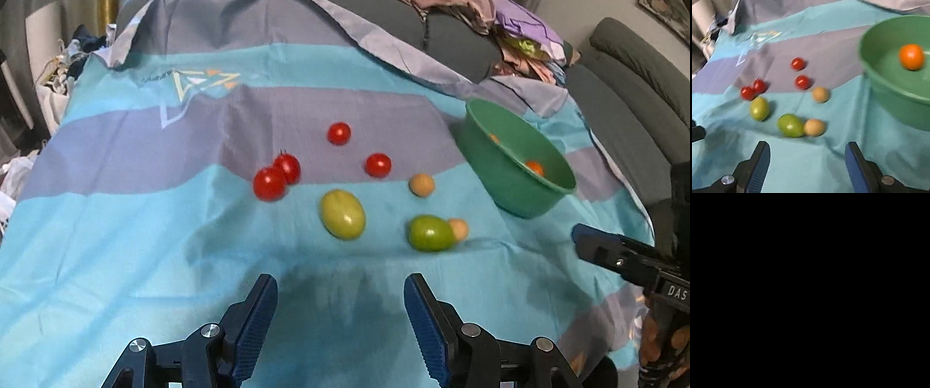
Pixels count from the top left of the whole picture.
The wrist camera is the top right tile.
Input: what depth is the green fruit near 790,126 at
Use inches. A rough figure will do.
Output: 10
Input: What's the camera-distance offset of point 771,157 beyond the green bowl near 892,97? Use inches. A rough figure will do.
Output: 2
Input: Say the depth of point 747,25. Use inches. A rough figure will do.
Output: 28
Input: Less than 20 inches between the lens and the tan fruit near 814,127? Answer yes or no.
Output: Yes.
